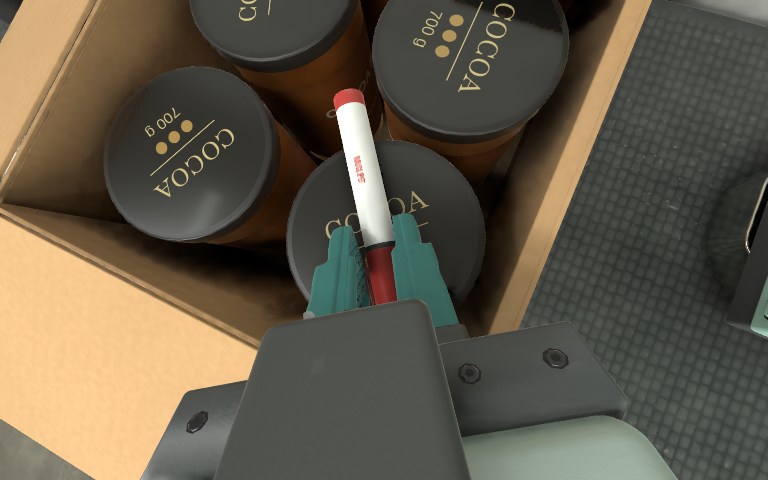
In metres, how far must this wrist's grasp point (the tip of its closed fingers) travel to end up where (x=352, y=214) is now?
0.04

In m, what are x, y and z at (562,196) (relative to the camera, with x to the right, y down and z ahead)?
(0.089, -0.022, 0.153)

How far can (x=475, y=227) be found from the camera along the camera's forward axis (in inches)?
7.00

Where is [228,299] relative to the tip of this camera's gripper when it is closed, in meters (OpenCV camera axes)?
(-0.094, 0.036, 0.034)

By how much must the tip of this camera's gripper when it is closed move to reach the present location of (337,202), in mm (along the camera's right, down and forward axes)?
(-25, -25, 30)

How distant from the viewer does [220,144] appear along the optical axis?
0.658 feet

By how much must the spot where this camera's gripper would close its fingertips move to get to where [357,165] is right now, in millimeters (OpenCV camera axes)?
(-11, -41, 2)

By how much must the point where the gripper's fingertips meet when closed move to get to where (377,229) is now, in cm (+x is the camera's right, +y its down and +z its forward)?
(0.0, -0.7, -0.3)

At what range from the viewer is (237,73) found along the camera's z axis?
0.31 metres

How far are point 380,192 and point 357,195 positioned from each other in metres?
0.01

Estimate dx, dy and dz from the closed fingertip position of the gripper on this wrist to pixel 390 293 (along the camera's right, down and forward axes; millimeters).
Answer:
(6, 25, -8)

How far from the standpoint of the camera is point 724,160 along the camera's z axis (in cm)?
36.0

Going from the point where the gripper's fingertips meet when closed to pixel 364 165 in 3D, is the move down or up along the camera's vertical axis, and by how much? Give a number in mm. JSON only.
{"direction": "up", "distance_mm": 40}

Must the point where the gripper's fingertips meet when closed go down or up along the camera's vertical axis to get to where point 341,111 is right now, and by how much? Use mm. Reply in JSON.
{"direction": "up", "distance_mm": 71}

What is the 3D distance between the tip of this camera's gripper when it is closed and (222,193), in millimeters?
112

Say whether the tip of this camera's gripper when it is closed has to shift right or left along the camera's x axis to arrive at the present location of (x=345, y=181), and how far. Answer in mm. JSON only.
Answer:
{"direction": "left", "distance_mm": 20}

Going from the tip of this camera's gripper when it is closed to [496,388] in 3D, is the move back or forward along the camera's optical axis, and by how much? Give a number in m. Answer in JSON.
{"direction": "back", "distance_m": 0.098}

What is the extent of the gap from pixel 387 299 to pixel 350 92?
11.2 centimetres

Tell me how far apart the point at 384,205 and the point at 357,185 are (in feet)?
0.06

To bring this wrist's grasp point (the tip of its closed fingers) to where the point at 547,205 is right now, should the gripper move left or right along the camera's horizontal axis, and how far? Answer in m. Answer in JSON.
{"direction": "right", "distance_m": 0.085}
